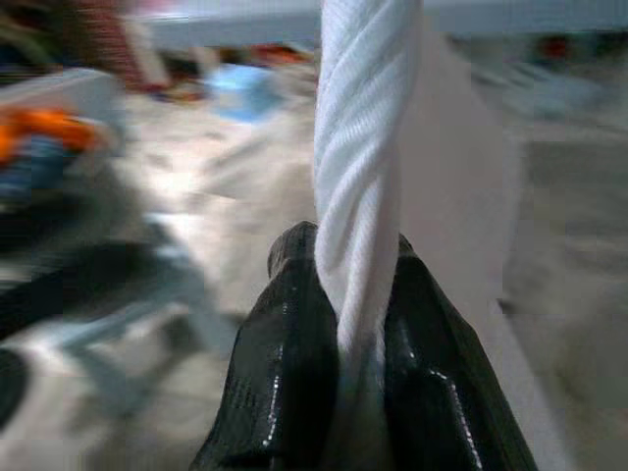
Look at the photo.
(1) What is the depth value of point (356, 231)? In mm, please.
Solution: 62 millimeters.
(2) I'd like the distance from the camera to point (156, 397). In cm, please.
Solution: 93.2 centimeters.
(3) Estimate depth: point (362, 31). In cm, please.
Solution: 6.4 centimeters.
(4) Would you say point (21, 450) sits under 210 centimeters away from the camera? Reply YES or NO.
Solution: YES.
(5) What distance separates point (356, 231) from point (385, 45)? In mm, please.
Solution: 30 millimeters.
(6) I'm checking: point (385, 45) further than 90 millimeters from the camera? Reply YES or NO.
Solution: NO.
